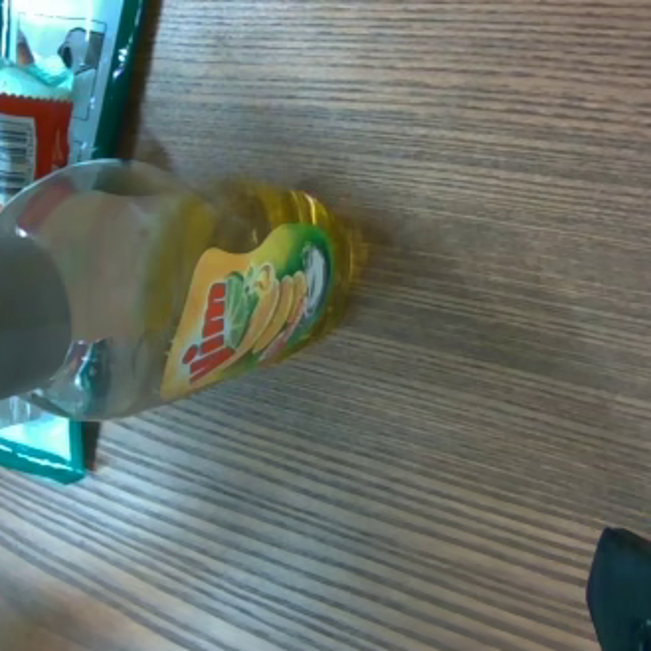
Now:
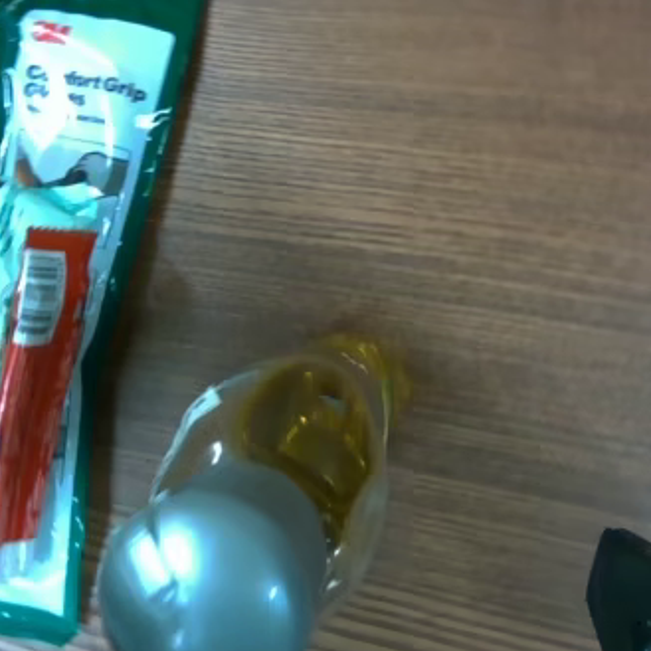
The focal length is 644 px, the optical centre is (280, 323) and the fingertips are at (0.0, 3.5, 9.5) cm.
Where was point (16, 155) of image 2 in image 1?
[17, 38]
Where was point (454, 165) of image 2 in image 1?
[415, 8]
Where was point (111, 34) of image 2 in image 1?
out of view
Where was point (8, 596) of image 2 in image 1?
[24, 439]
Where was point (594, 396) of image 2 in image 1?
[561, 255]
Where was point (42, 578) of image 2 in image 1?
[49, 429]
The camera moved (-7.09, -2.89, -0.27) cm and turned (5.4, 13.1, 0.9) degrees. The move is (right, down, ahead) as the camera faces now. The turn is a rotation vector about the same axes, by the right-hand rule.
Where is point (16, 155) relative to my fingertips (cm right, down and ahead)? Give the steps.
Match in image 1: (17, 38)
Lens distortion: small
Corrected for the turn = (17, 38) rotated by (-5.4, -13.1, -0.9) degrees = (-166, 82)
Shift in x = -166 - 16 = -182 px
Pixels from centre = -166 - 280 = -446 px
Depth = (focal length · move right - pixels from centre · move ahead) / shift = (644 · (-7.09) - (-446) · (-0.27)) / (-182) = (-4565.96 - 120.42) / (-182) = -4686.38 / (-182) = 25.7 cm
Right of the camera = (x - centre x) · depth / focal length = (16 - 280) · 25.7 / 644 = -10.5 cm
Down from the camera = (y - centre y) · depth / focal length = (155 - 323) · 25.7 / 644 = -6.7 cm
From the fingertips = (right, down, depth) - fingertips = (-10.5, -6.7, 25.7) - (0.0, 3.5, 9.5) = (-10.5, -10.2, 16.2) cm
Between the fingers? no
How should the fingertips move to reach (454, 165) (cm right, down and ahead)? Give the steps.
Match in image 1: (415, 8)
Lens distortion: small
Corrected for the turn = (415, 8) rotated by (-5.4, -13.1, -0.9) degrees = (259, 85)
Shift in x = 259 - 454 = -195 px
Pixels from centre = 259 - 280 = -21 px
Depth = (focal length · move right - pixels from centre · move ahead) / shift = (644 · (-7.09) - (-21) · (-0.27)) / (-195) = (-4565.96 - 5.67) / (-195) = -4571.63 / (-195) = 23.4 cm
Right of the camera = (x - centre x) · depth / focal length = (454 - 280) · 23.4 / 644 = 6.3 cm
Down from the camera = (y - centre y) · depth / focal length = (165 - 323) · 23.4 / 644 = -5.7 cm
From the fingertips = (right, down, depth) - fingertips = (6.3, -5.7, 23.4) - (0.0, 3.5, 9.5) = (6.3, -9.2, 13.9) cm
Between the fingers? no
